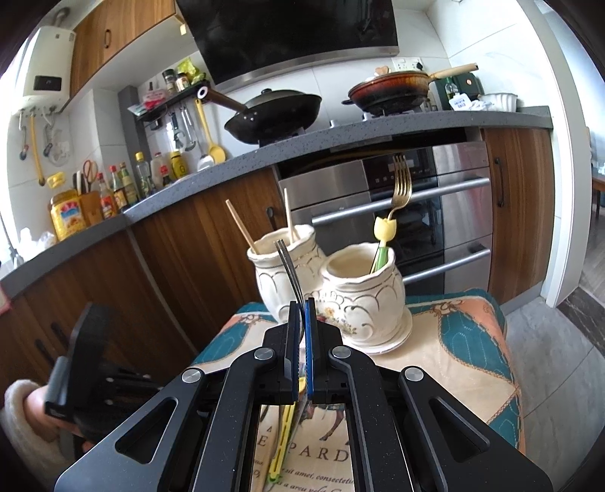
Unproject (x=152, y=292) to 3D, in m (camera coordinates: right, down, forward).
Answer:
(-0.467, 0.132, 0.606)

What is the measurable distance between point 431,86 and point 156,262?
1334 millimetres

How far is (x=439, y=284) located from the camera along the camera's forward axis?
60.3 centimetres

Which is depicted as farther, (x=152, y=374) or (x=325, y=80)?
(x=325, y=80)

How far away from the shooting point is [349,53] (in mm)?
773

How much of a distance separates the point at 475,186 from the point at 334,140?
0.380 meters

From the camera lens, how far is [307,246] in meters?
0.247

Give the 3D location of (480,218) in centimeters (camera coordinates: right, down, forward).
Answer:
(51.8, -9.2, 53.1)

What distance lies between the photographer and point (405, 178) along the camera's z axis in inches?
9.20

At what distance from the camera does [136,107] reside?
781 mm

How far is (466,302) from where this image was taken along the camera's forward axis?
266mm

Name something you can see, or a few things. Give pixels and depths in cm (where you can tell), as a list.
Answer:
- steel oven (435,212): 53.4 cm
- steel fork (289,269)
- holder (359,298): 21.7 cm
- gold fork (401,186): 24.2 cm

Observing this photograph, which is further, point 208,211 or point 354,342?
point 208,211

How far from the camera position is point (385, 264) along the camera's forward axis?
9.45 inches

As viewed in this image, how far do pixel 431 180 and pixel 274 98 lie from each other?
49.6cm

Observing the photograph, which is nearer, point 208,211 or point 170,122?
point 208,211

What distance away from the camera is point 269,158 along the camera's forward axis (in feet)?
1.540

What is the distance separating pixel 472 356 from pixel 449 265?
0.416 m
